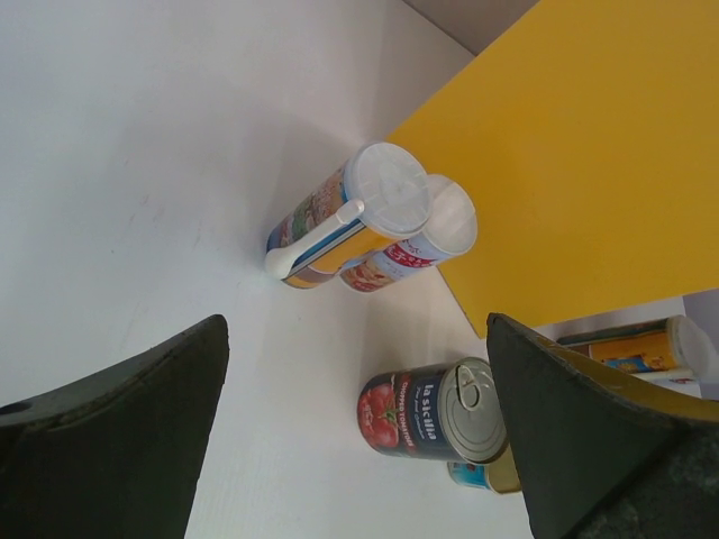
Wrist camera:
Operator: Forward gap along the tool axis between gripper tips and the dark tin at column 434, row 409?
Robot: Approx. 1.5 in.
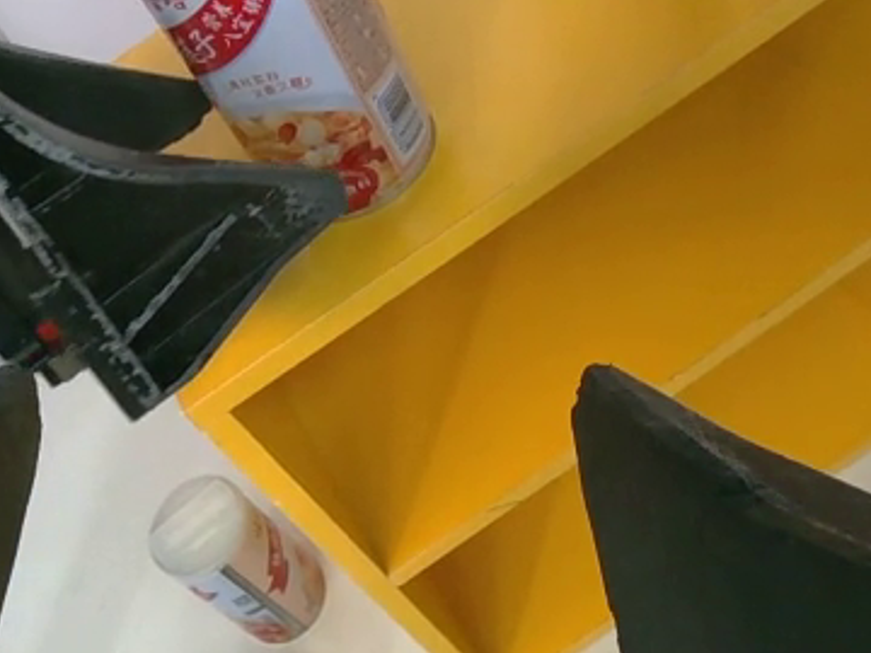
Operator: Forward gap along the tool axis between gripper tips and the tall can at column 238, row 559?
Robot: Approx. 5.5 in.
